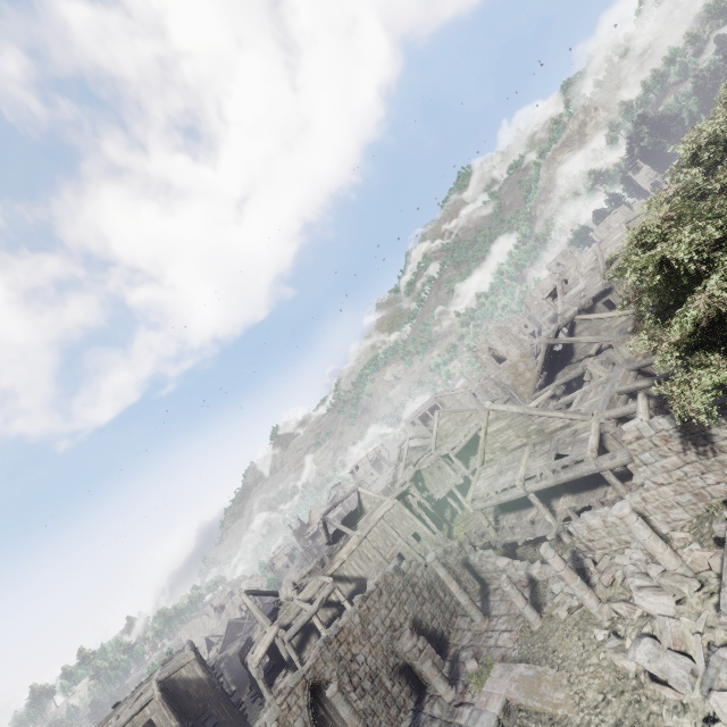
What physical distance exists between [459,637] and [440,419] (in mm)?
24409

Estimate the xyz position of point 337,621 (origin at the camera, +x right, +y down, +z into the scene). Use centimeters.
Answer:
(-126, 1274, 1792)

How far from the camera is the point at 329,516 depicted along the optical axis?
247ft

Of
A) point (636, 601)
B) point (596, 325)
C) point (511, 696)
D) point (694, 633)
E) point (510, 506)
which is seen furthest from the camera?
point (596, 325)

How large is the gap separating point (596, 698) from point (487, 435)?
1274 centimetres

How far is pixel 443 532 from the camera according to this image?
115 feet

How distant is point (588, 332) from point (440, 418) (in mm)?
17847

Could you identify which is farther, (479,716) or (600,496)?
(600,496)

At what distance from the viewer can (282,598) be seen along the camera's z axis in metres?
30.7

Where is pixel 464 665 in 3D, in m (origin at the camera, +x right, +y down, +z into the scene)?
(4.57, 13.70, 16.52)

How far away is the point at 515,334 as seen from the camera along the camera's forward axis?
54.8 metres

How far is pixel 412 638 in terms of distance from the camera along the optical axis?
17.6 metres

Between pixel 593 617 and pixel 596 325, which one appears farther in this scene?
pixel 596 325

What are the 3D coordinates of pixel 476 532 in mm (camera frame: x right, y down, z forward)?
(7088, 10579, 22797)

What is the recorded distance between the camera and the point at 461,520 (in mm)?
34250

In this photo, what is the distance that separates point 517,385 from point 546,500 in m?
33.2

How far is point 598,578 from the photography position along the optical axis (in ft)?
44.4

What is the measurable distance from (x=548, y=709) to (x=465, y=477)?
26.9 meters

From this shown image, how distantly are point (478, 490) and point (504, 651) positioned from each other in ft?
26.8

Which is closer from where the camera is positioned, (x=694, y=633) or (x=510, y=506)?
(x=694, y=633)

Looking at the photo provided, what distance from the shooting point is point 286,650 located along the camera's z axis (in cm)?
2586

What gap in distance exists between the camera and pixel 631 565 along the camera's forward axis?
12.4 meters

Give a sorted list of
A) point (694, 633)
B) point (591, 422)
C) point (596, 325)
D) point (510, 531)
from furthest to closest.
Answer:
1. point (596, 325)
2. point (510, 531)
3. point (591, 422)
4. point (694, 633)
